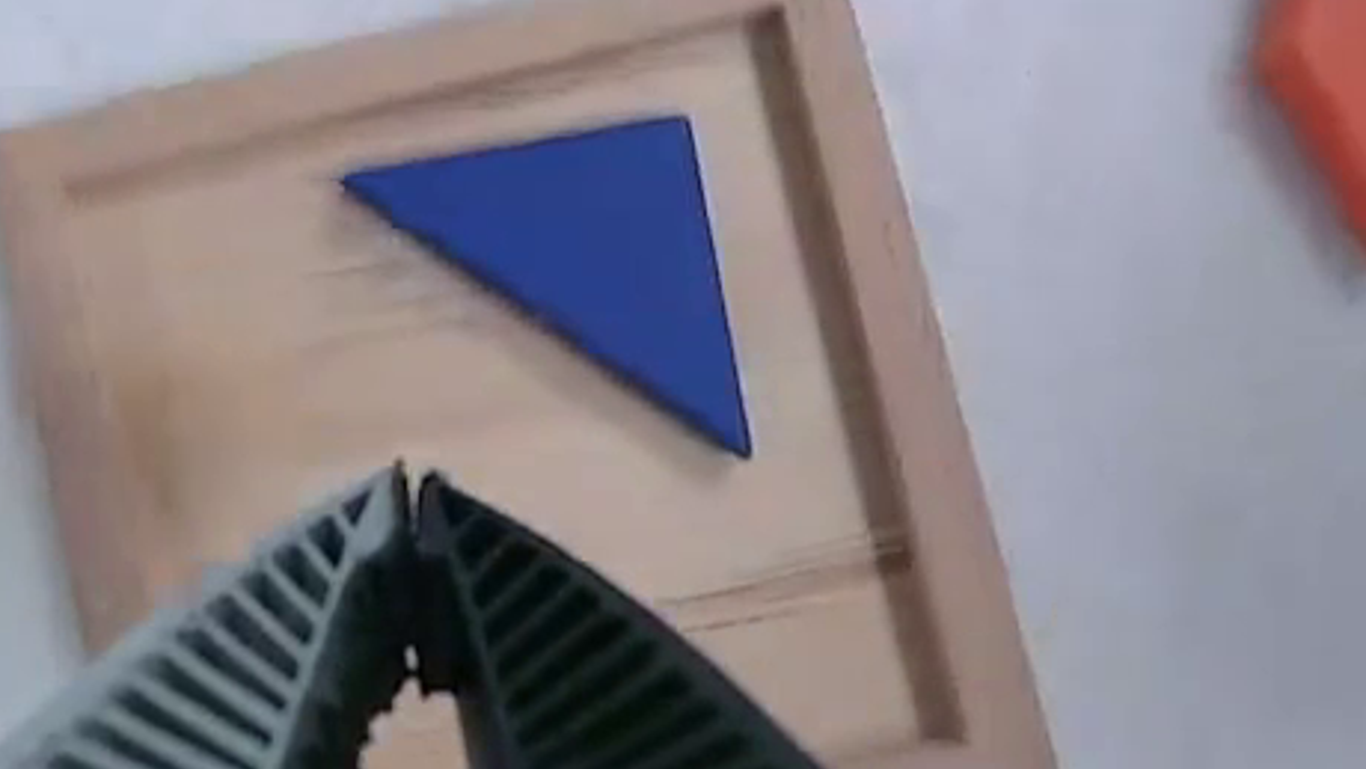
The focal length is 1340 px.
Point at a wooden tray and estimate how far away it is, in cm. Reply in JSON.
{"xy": [233, 334], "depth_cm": 18.5}
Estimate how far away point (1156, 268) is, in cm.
17.9
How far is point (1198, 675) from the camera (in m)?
0.174
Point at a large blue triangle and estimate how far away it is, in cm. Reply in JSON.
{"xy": [583, 224], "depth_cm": 18.2}
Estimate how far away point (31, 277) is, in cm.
18.7
